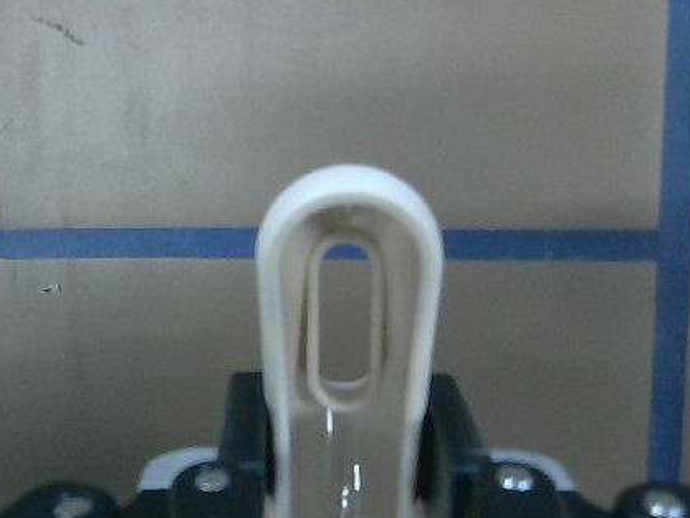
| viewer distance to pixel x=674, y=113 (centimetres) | 23 |
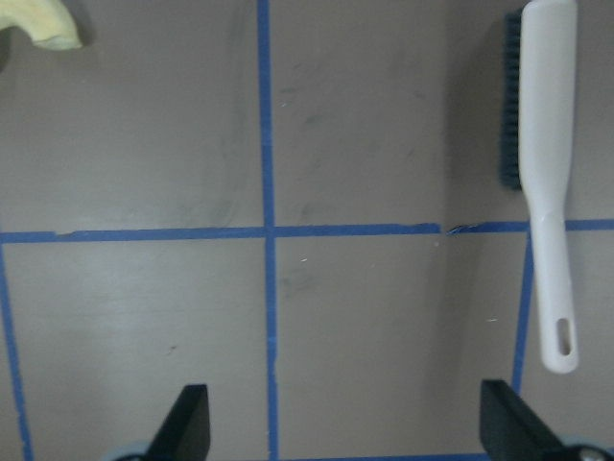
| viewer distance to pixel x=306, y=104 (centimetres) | 38 |
